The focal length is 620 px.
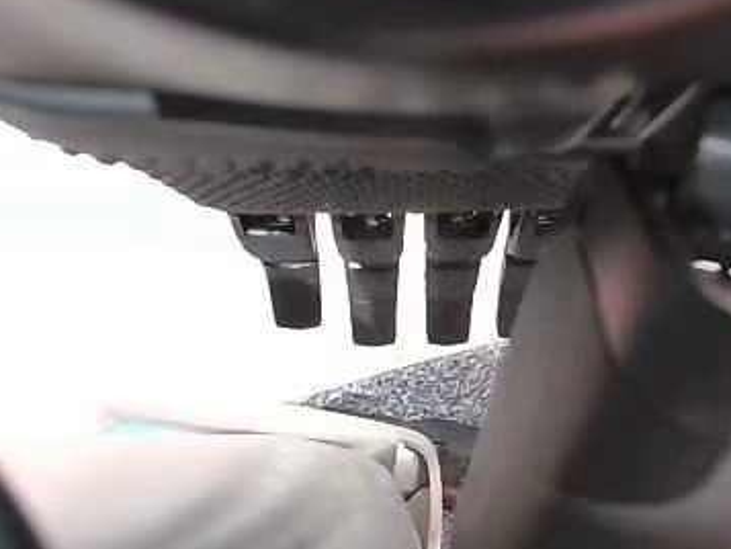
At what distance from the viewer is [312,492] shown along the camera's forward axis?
0.346 ft

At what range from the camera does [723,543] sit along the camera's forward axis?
75mm

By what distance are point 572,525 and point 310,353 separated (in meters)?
0.467

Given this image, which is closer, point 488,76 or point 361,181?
point 488,76

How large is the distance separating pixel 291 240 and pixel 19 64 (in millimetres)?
101

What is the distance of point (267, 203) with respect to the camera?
92 millimetres

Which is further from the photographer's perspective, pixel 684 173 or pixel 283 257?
pixel 283 257

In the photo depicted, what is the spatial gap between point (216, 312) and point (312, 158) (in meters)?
0.509

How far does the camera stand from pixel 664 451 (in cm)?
7.2

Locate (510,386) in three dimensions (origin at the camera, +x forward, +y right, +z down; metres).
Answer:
(0.087, 0.021, 0.016)

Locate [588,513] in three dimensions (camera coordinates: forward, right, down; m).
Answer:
(0.085, 0.033, 0.035)

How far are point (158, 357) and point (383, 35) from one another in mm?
547

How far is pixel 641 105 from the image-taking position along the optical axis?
58 mm

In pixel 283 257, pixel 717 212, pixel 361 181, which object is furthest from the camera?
pixel 283 257

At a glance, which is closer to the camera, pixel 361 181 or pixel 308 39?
pixel 308 39

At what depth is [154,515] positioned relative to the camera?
3.42 inches

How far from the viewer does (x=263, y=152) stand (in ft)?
0.235

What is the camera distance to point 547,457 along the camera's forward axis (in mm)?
84

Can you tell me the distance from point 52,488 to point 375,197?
0.055 metres

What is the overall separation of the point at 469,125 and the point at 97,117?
0.037 metres

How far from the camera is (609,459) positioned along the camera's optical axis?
7.8cm

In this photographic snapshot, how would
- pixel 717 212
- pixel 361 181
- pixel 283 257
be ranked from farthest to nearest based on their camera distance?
pixel 283 257 → pixel 361 181 → pixel 717 212

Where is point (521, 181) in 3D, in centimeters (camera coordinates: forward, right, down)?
(7.3, 1.8, -1.1)
